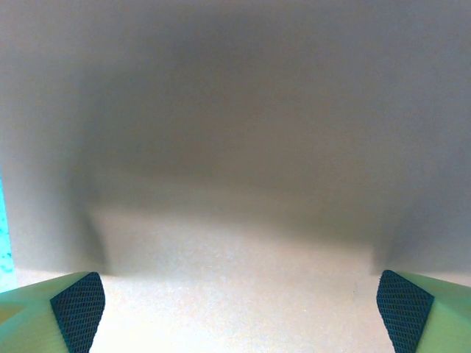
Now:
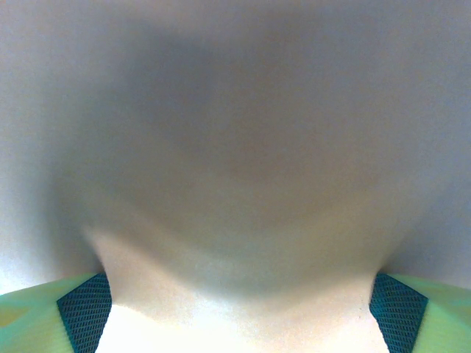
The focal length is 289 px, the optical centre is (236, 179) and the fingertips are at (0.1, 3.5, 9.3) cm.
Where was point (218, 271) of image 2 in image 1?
[222, 250]
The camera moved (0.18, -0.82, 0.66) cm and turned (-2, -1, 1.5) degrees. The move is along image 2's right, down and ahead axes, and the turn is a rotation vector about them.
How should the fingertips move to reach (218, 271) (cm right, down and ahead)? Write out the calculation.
Same point in image 1: (222, 250)
Lens distortion: small
With the camera's turn undone = (222, 250) rotated by (2, 1, -1.5) degrees = (229, 240)
Shift in y = 240 − 271 = -31 px
Pixels from centre = 240 − 179 = 61 px
Depth = (focal length × move down − pixels from centre × move ahead) ÷ shift = (289 × (-0.82) − 61 × 0.66) ÷ (-31) = (-236.98 − 40.26) ÷ (-31) = -277.24 ÷ (-31) = 8.9 cm
Right of the camera = (x − centre x) × depth ÷ focal length = (218 − 236) × 8.9 ÷ 289 = -0.6 cm
Down from the camera = (y − centre y) × depth ÷ focal length = (271 − 179) × 8.9 ÷ 289 = 2.8 cm
Offset = (right, down, depth) − fingertips = (-0.6, 2.8, 8.9) − (0.1, 3.5, 9.3) = (-0.7, -0.7, -0.4) cm
Between the fingers? yes
